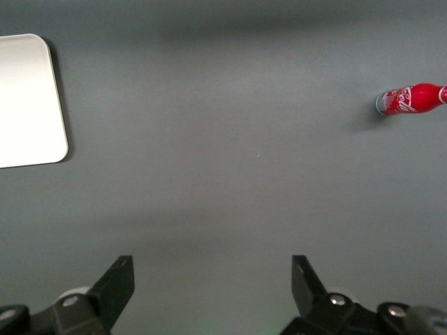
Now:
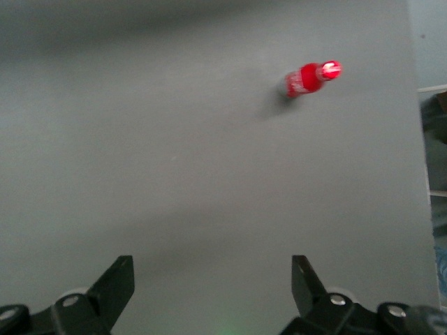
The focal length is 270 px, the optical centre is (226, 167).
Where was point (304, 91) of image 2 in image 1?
[409, 111]
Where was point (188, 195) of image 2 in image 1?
[265, 194]
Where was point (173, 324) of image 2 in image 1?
[225, 316]
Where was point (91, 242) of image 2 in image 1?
[166, 223]
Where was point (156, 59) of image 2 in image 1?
[260, 59]
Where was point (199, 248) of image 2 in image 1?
[265, 248]
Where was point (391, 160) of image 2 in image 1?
out of view
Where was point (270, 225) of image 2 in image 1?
[339, 238]
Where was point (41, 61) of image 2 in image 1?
[155, 47]
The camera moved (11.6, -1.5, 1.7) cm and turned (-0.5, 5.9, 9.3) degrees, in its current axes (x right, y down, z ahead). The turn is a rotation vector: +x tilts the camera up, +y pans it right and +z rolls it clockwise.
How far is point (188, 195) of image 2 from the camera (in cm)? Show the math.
Match in image 1: (265, 194)
Lens distortion: small
Corrected for the turn = (265, 194) rotated by (0.5, -5.9, -9.3) degrees = (241, 187)
Shift in x = 241 - 188 = 53 px
Pixels from centre = 241 - 226 = 15 px
Depth = (focal length * move right - pixels from centre * move ahead) / shift = (270 * 11.6 - 15 * 1.7) / 53 = (3132 - 25.5) / 53 = 3106.5 / 53 = 58.6 cm
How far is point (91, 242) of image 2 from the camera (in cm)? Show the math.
Match in image 1: (166, 223)
Lens distortion: small
Corrected for the turn = (166, 223) rotated by (0.5, -5.9, -9.3) degrees = (146, 233)
Shift in x = 146 - 91 = 55 px
Pixels from centre = 146 - 226 = -80 px
Depth = (focal length * move right - pixels from centre * move ahead) / shift = (270 * 11.6 - (-80) * 1.7) / 55 = (3132 - (-136)) / 55 = 3268 / 55 = 59.4 cm
